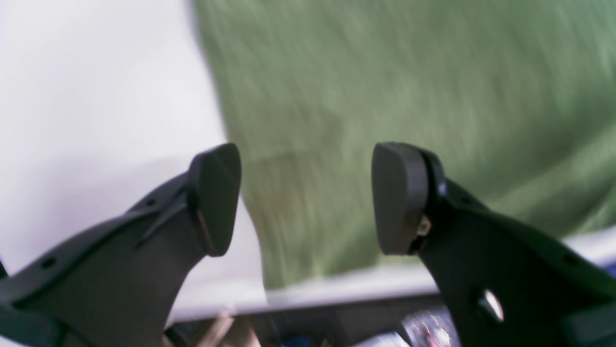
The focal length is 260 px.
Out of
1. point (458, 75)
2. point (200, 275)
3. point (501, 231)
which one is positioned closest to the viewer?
point (501, 231)

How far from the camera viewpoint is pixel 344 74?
16.6 centimetres

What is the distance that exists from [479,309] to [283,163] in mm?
140

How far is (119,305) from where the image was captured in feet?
0.199

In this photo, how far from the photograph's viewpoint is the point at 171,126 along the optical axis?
7.37 inches

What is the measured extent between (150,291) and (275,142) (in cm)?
12.6

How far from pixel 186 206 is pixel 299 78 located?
121 mm

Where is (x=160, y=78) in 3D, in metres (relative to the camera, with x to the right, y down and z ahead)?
(-0.106, -0.068, 0.180)

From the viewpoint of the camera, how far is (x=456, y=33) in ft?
0.502

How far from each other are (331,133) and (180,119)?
0.352 feet

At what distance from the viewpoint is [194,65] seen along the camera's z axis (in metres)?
0.176

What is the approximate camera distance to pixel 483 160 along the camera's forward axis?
16.9cm

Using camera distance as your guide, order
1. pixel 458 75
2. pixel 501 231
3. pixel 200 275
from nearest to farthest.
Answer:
1. pixel 501 231
2. pixel 458 75
3. pixel 200 275

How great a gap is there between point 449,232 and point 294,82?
13.4 centimetres

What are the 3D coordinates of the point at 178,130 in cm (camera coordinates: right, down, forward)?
(-9.7, -3.3, 18.7)

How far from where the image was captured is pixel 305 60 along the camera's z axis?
0.548 ft

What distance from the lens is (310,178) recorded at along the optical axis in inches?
7.27

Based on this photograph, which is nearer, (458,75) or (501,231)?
(501,231)

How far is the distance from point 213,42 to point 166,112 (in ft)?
0.194

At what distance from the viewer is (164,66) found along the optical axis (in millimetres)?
178

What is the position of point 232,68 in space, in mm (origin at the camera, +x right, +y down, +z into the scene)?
(-54, -72, 175)

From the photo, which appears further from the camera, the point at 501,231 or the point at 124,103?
the point at 124,103

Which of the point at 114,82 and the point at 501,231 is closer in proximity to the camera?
the point at 501,231
